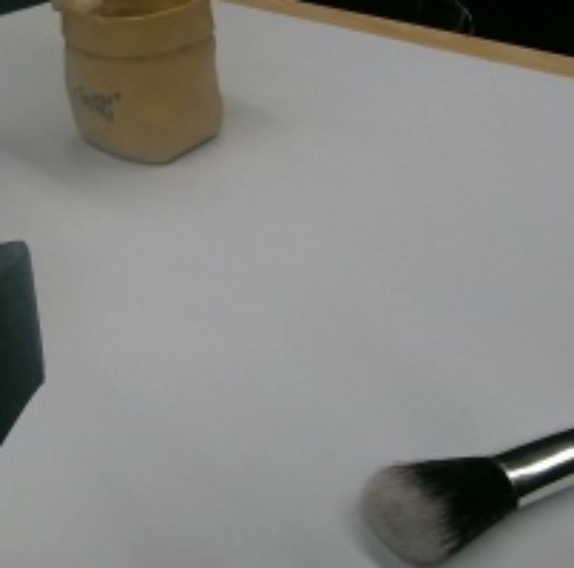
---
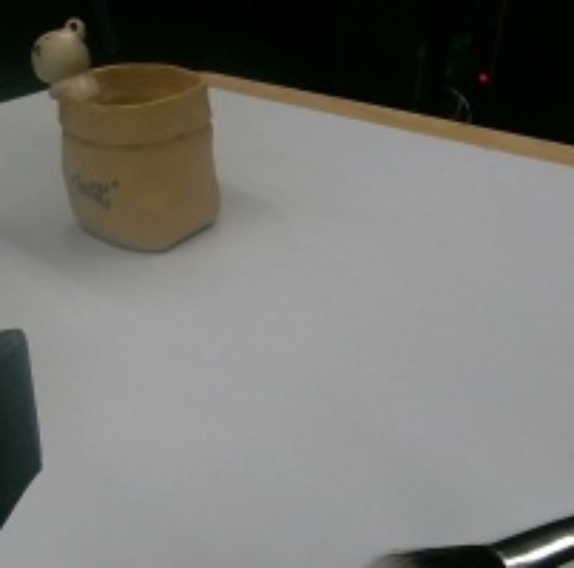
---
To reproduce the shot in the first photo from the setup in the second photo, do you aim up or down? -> down
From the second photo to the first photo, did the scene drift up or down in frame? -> up
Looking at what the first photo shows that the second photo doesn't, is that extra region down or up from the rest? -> down
